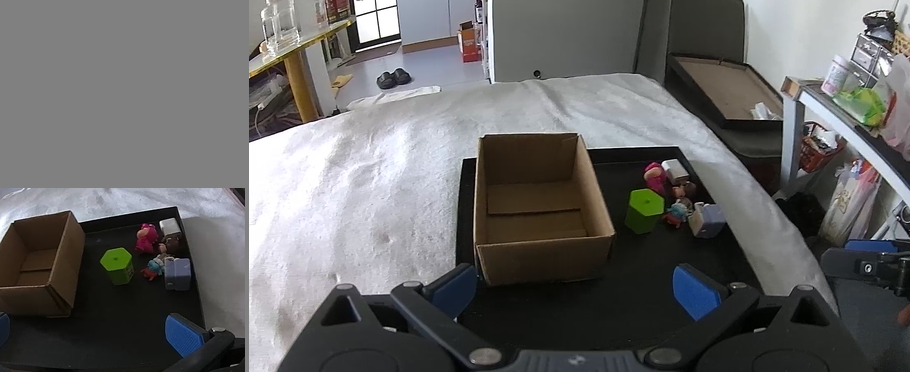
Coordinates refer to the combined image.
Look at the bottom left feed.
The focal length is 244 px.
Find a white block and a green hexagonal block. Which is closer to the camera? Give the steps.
White block: at (170, 228), depth ≈ 44.8 cm
Green hexagonal block: at (117, 265), depth ≈ 39.3 cm
Comparison: 39.3 < 44.8
Closer: green hexagonal block
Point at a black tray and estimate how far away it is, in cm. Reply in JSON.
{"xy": [113, 327], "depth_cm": 36.1}
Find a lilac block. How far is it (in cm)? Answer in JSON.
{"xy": [177, 274], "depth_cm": 34.9}
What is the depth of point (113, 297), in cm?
40.2
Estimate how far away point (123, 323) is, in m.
0.361
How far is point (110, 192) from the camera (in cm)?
67.7
